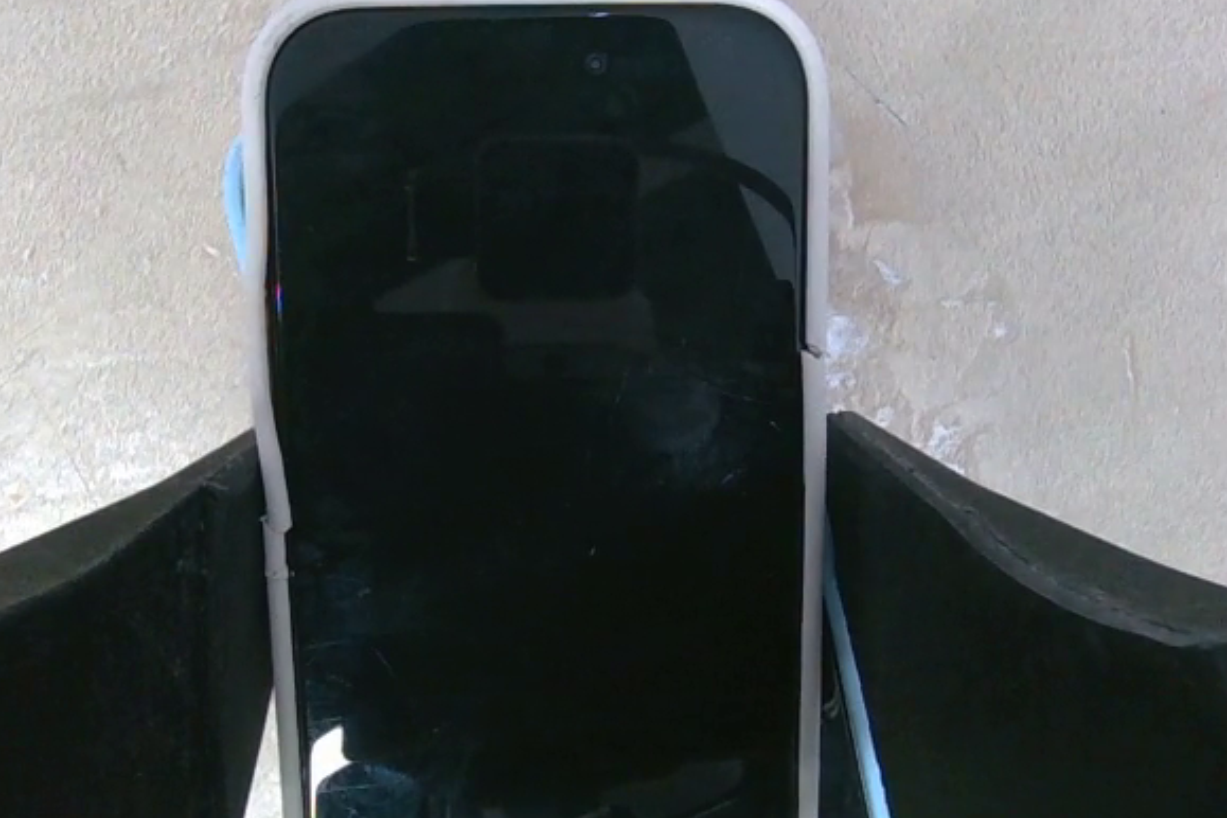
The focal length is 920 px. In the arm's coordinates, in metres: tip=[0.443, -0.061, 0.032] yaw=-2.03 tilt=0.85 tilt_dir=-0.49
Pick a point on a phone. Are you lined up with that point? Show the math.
Phone: pixel (537, 164)
Going straight down, the gripper lands at: (566, 430)
Offset right in the image ≈ -0.005 m
Offset up in the image ≈ 0.039 m
Image right, in the arm's axes = (cos(yaw), sin(yaw)) = (cos(-2.03), sin(-2.03)) = (-0.443, -0.896)
Image up, in the arm's axes = (-sin(yaw), cos(yaw)) = (0.896, -0.443)
Move = offset right * image right + offset up * image up = -0.005 * (-0.443, -0.896) + 0.039 * (0.896, -0.443) = (0.037, -0.013) m
Goal = tip + move = (0.443, -0.061) + (0.037, -0.013) = (0.480, -0.074) m
Length of the move = sqrt(0.037^2 + (-0.013)^2) = 0.039 m
Lined up (within 0.02 m)? 0.039 >= 0.02, so no
